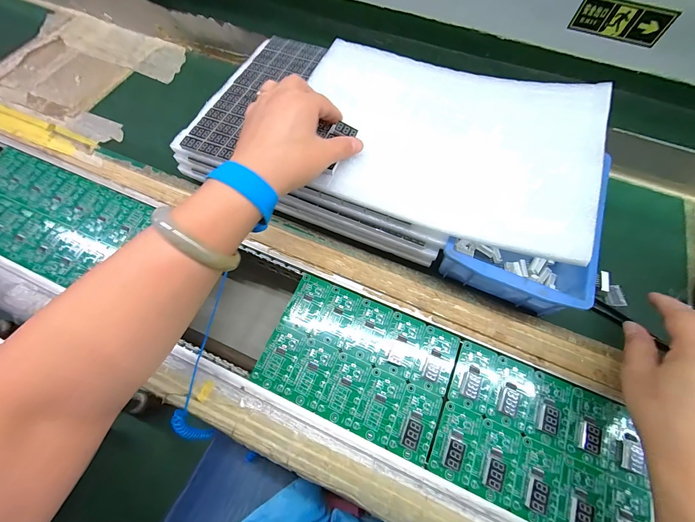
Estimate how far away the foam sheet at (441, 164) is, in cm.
32.2
